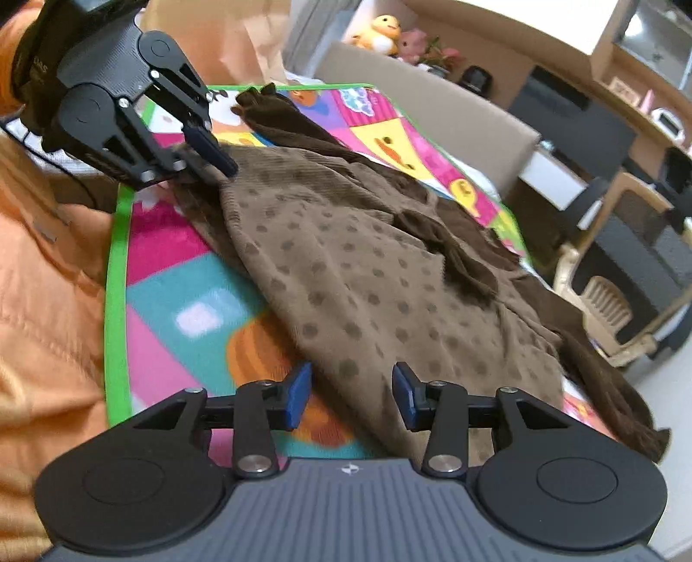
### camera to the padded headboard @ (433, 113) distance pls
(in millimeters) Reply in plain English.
The padded headboard @ (433, 113) appears at a camera distance of 1386 mm.

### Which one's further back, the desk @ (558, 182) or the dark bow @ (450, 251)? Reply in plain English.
Given the desk @ (558, 182) and the dark bow @ (450, 251), the farther one from the lens is the desk.

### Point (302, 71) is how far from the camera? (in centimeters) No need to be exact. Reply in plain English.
Relative to the camera, point (302, 71) sits at a depth of 227 cm.

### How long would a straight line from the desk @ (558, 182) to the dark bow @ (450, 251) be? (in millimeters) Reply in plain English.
The dark bow @ (450, 251) lies at a distance from the desk @ (558, 182) of about 1246 mm.

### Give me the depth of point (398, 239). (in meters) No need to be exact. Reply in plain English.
From the lens, point (398, 239) is about 0.32 m away.

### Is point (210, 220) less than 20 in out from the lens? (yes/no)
yes

